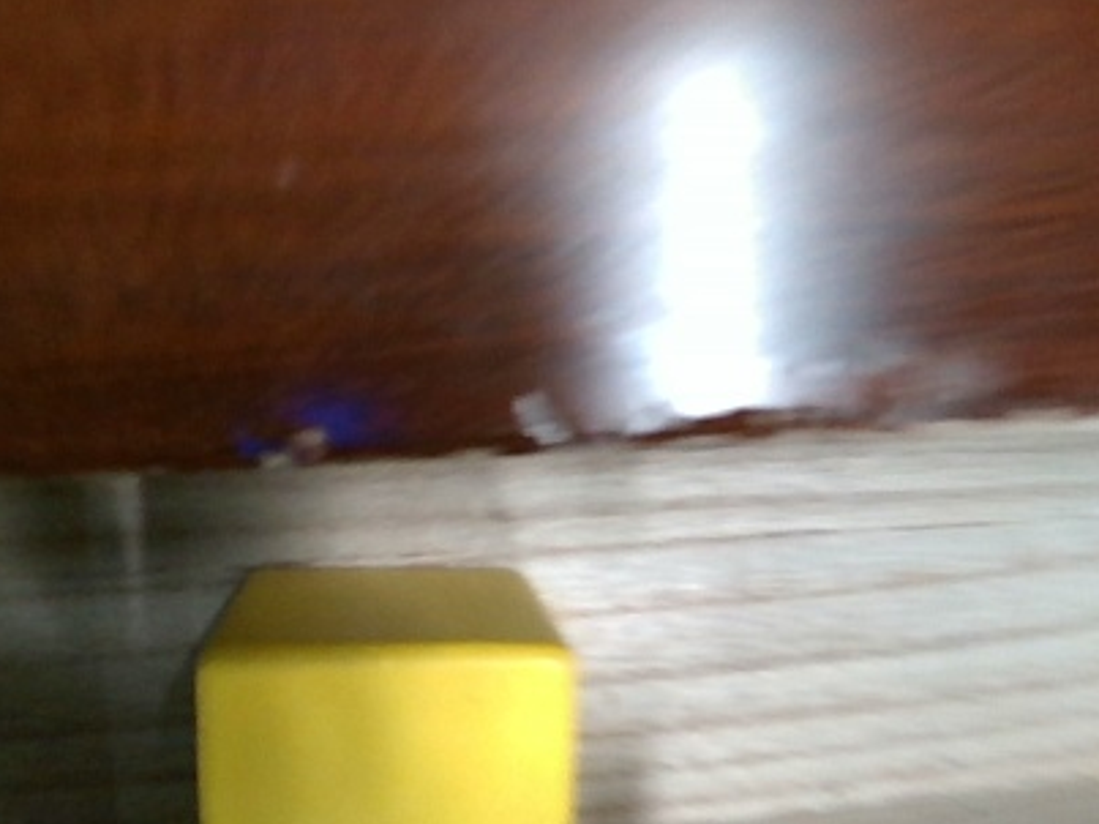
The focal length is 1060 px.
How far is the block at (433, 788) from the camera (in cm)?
12.6
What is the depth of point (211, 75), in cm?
9.0
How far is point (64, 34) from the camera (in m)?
0.088
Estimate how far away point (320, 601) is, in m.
0.151
